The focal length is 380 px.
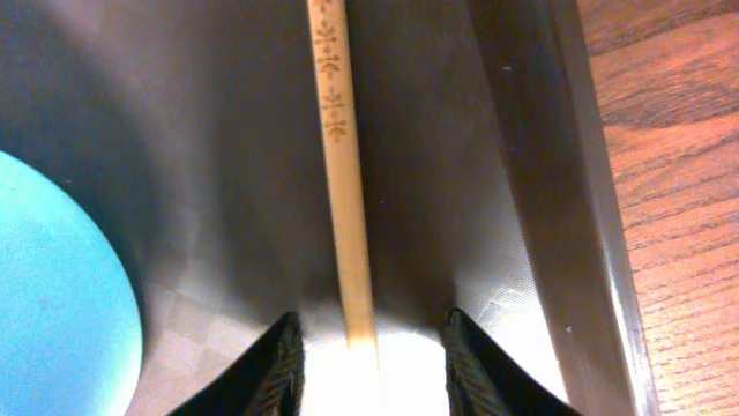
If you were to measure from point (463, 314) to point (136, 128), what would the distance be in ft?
0.31

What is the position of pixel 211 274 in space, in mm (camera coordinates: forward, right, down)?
(102, -42, 19)

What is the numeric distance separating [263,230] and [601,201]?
8.3 cm

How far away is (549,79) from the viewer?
0.268ft

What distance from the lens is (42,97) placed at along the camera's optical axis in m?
0.10

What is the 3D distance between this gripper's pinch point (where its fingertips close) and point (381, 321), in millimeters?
8

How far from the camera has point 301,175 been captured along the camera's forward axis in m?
0.09

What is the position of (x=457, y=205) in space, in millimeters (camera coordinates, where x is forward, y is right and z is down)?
(91, 22, 0)

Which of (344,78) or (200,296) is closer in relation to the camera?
(344,78)

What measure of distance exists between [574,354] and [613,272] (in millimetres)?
24

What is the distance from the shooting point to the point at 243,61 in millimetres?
87

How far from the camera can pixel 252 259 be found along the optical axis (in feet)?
0.33

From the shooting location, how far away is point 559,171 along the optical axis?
3.41 inches

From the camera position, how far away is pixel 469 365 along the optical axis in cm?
7.0

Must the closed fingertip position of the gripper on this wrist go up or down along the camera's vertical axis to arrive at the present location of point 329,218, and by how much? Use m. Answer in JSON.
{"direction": "up", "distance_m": 0.032}

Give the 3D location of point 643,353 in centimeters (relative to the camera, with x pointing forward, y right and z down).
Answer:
(9.6, 7.2, 3.8)

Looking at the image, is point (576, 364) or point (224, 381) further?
point (576, 364)

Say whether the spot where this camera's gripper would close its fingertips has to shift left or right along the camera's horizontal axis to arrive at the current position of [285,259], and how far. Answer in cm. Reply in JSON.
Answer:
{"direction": "left", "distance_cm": 2.1}

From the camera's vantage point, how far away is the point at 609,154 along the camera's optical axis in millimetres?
85

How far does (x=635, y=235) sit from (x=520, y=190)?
0.099 ft

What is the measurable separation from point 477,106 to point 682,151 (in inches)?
1.85

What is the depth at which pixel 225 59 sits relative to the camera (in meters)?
0.09

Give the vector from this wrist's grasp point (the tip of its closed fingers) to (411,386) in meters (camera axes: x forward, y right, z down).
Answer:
(0.010, 0.013, 0.016)

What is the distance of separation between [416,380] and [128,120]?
102 mm

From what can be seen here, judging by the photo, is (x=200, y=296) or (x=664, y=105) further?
(x=200, y=296)
